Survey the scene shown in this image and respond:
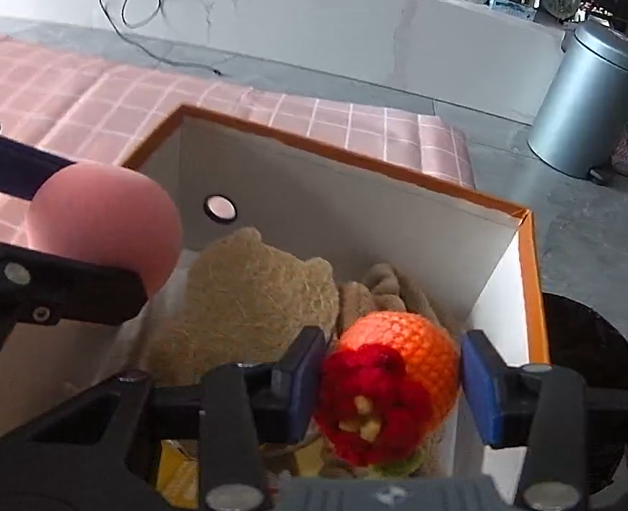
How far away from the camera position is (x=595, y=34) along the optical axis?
1.163 metres

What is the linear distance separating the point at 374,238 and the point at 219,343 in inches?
4.70

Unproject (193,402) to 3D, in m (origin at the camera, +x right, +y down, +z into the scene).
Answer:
(-0.024, 0.029, 0.104)

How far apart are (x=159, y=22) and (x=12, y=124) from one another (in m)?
1.168

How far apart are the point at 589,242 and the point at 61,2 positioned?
1673mm

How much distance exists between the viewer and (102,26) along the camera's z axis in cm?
148.5

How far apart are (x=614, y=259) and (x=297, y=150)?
44.49 inches

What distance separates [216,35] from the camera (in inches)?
58.11

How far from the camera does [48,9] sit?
1.456 m

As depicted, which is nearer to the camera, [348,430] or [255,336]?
[348,430]

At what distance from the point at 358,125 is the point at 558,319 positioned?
14.72 inches

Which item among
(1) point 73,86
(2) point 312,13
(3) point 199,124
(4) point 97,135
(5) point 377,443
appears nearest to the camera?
(5) point 377,443

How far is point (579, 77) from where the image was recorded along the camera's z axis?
47.69 inches

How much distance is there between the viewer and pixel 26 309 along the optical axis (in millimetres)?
124

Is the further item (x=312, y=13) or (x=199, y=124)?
(x=312, y=13)

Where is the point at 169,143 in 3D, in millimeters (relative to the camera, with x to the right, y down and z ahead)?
(-80, -60, 287)

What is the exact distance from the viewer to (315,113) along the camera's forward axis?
21.68 inches

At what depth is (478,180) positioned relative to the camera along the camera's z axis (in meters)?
1.299

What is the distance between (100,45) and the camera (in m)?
1.444

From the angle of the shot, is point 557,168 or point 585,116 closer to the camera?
point 585,116

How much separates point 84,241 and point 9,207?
0.914 ft

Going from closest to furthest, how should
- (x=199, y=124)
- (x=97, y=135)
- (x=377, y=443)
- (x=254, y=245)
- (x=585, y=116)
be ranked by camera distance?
(x=377, y=443)
(x=254, y=245)
(x=199, y=124)
(x=97, y=135)
(x=585, y=116)

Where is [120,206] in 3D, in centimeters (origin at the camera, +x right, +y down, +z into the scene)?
(-6.1, -1.4, 16.3)
